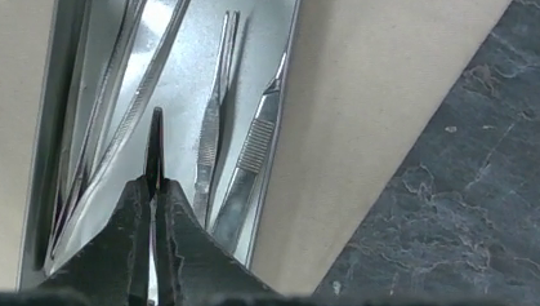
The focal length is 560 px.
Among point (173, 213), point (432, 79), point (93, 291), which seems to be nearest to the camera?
point (93, 291)

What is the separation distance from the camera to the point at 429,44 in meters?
0.212

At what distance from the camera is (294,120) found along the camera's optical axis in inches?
8.66

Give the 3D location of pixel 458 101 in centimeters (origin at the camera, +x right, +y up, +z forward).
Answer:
(6.7, 1.9, 22.0)

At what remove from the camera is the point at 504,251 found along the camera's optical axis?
0.227m

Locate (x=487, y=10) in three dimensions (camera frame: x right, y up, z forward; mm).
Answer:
(73, 49, 207)

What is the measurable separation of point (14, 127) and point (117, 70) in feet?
0.177

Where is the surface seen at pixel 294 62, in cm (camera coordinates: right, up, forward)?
(0.8, 3.4, 21.7)

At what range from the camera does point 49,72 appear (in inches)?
8.66

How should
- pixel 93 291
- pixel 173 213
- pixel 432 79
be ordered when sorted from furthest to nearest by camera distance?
pixel 432 79 → pixel 173 213 → pixel 93 291

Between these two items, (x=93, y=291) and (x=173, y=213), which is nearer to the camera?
(x=93, y=291)

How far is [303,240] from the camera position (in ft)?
0.740

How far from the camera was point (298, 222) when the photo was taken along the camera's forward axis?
0.738ft

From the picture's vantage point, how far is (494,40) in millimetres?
215

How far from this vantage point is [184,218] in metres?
0.111

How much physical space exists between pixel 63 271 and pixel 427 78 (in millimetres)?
163

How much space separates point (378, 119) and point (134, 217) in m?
0.128

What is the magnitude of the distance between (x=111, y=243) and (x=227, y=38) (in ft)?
0.449

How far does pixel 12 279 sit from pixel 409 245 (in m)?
0.170

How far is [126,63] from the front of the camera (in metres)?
0.220

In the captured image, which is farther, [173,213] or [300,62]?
[300,62]

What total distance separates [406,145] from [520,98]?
0.042 metres

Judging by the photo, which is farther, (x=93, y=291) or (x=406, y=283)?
(x=406, y=283)
